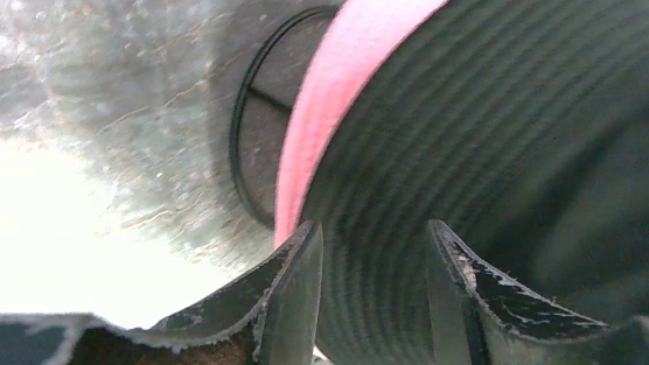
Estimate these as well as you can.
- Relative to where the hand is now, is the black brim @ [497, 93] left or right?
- right
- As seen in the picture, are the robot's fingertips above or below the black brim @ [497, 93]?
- below
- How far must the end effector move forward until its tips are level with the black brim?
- 3.2 centimeters
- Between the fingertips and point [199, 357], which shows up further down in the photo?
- point [199, 357]
